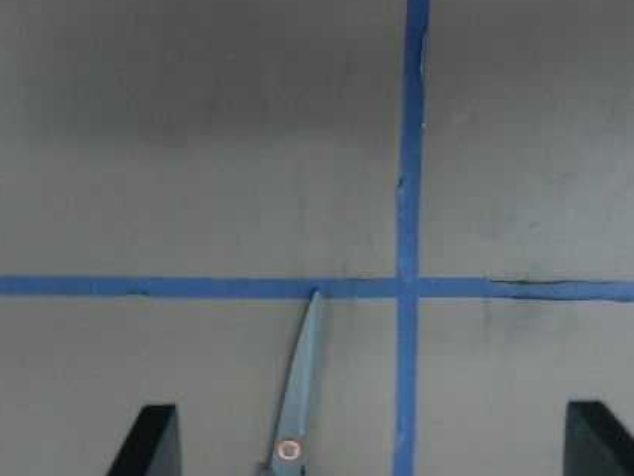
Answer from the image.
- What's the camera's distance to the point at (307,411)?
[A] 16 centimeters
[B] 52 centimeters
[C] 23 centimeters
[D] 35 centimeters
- D
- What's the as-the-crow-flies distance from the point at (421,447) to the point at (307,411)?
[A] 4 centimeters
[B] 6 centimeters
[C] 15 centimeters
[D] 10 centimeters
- B
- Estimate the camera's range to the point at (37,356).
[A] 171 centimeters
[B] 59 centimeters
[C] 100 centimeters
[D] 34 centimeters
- D
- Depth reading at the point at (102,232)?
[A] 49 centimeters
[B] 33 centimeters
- B
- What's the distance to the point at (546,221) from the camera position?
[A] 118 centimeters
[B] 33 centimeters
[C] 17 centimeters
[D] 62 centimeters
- B
